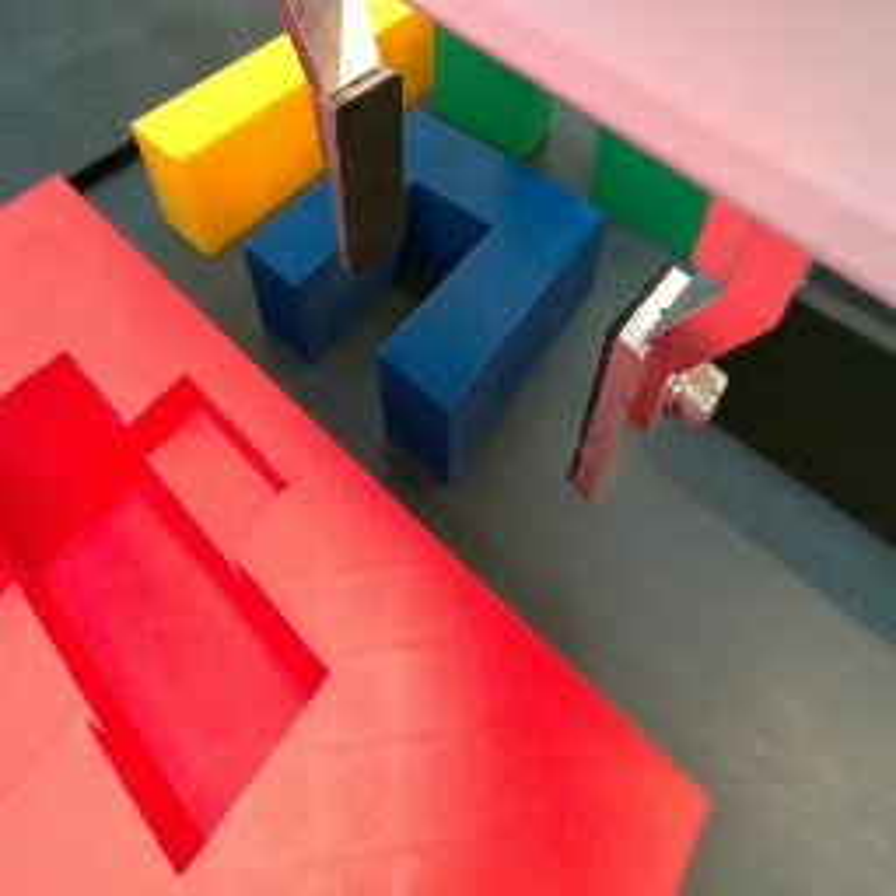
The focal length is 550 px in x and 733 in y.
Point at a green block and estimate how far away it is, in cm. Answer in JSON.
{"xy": [474, 92], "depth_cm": 28.4}
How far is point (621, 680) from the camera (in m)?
0.157
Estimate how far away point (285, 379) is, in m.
0.213
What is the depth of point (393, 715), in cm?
10.0
